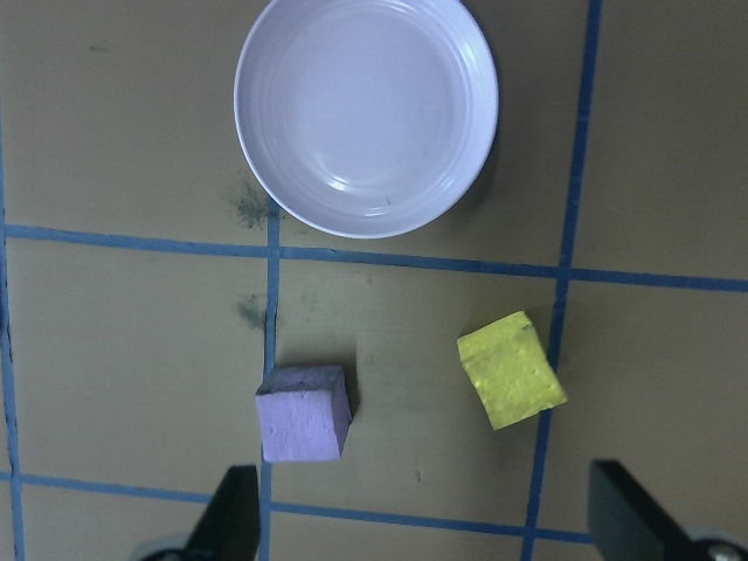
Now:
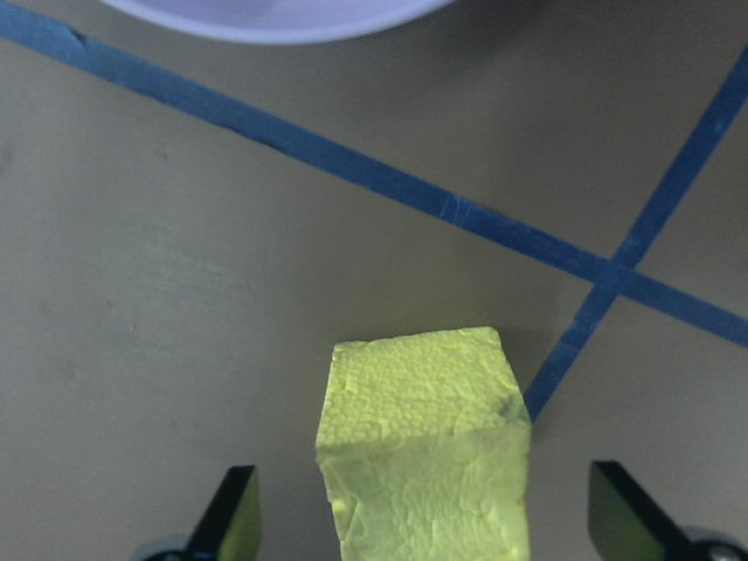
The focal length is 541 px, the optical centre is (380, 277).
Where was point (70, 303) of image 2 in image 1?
[345, 354]
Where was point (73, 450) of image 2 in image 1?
[356, 428]
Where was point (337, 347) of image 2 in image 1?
[458, 340]
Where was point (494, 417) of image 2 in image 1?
[521, 331]
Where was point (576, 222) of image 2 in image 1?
[537, 256]
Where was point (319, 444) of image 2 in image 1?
[462, 360]
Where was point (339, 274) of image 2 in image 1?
[449, 308]
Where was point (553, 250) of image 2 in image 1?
[532, 270]
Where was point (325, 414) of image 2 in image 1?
[461, 354]
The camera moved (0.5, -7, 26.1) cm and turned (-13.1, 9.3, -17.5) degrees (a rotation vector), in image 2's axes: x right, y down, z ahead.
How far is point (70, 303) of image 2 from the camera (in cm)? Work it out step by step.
Match in image 1: (345, 354)
Lens distortion: small
Without the rotation = (345, 354) rotated by (13.1, -9.3, 17.5) degrees = (253, 204)
Shift in x = 253 - 70 = 183 px
Pixels from centre = 253 - 380 = -127 px
Depth = (focal length * move right - pixels from centre * move ahead) / shift = (541 * 0.5 - (-127) * 26.1) / 183 = (270.5 - (-3314.7)) / 183 = 3585.2 / 183 = 19.6 cm
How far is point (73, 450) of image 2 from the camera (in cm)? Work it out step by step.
Match in image 1: (356, 428)
Lens distortion: small
Without the rotation = (356, 428) rotated by (13.1, -9.3, 17.5) degrees = (244, 277)
Shift in y = 277 - 450 = -173 px
Pixels from centre = 277 - 277 = 0 px
Depth = (focal length * move down - pixels from centre * move ahead) / shift = (541 * (-7) - 0 * 26.1) / (-173) = (-3787 - 0) / (-173) = -3787 / (-173) = 21.9 cm
